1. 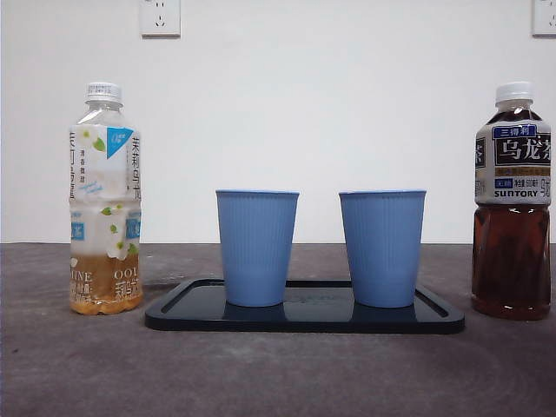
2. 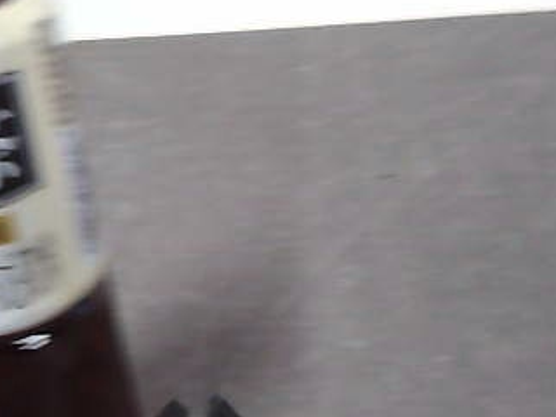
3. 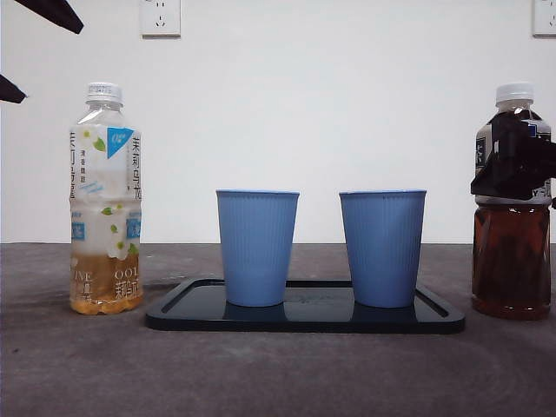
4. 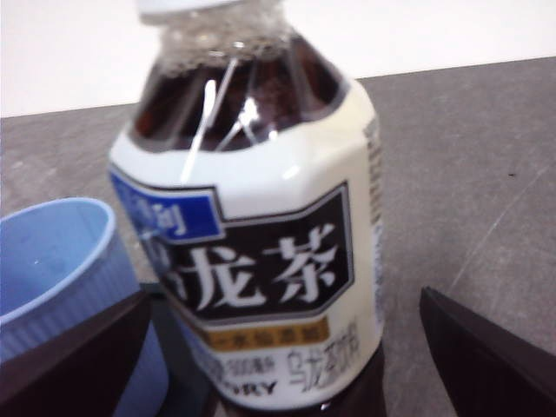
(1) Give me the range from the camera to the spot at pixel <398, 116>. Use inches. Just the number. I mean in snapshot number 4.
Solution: 17.8
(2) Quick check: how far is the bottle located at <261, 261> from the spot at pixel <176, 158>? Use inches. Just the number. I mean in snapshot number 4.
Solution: 1.0
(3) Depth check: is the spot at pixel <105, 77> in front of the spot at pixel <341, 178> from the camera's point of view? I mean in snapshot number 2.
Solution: no
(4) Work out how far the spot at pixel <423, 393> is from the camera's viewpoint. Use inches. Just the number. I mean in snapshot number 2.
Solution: 11.6
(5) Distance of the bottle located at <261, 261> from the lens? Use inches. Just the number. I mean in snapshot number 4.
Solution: 3.0
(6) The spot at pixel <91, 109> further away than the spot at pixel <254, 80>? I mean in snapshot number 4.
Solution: yes
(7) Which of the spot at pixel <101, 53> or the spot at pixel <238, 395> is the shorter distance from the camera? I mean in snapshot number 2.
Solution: spot at pixel <238, 395>
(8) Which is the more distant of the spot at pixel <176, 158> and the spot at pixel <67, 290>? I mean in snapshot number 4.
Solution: spot at pixel <67, 290>
